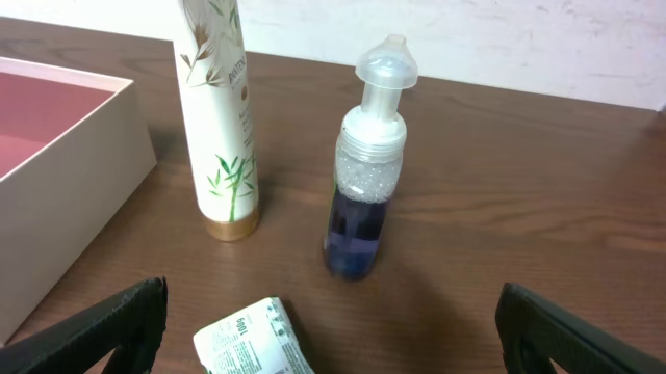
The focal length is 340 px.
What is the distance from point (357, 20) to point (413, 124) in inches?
8.35

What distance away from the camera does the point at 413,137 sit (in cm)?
43.9

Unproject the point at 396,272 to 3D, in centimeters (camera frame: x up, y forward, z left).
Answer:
(-7.3, 28.2, -5.6)

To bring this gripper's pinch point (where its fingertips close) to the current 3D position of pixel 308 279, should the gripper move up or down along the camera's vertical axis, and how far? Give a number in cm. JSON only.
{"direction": "down", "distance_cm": 4.0}

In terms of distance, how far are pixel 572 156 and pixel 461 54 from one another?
0.782ft

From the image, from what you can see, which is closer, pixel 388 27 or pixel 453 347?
pixel 453 347

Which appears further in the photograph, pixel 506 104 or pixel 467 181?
pixel 506 104

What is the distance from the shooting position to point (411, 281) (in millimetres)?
278

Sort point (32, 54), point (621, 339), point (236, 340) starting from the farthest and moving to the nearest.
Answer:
point (32, 54) > point (621, 339) > point (236, 340)

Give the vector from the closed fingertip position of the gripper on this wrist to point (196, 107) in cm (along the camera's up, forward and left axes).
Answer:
(8.2, 10.6, 8.0)

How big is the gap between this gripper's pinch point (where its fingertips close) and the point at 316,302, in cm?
16.9

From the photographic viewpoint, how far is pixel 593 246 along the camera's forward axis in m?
0.328

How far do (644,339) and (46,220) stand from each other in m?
0.454

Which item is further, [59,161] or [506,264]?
[506,264]

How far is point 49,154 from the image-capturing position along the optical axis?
0.225m

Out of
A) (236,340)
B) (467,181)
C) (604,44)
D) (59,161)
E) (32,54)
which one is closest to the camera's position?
(236,340)

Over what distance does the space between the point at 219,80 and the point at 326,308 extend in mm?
174

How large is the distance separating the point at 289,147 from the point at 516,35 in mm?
422

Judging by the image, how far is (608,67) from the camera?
0.554 m

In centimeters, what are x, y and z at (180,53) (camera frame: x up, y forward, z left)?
(7.0, 17.7, 7.9)

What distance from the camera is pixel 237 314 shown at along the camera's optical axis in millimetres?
209

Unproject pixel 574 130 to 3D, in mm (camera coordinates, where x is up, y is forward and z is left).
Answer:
(83, 503, -369)

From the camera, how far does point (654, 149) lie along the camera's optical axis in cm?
48.5

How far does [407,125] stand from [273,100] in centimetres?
18.9

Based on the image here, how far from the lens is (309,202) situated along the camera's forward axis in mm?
332

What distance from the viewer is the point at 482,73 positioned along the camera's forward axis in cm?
58.0

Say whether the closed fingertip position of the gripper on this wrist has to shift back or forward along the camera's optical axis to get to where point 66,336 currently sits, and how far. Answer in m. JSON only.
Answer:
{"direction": "back", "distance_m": 0.032}
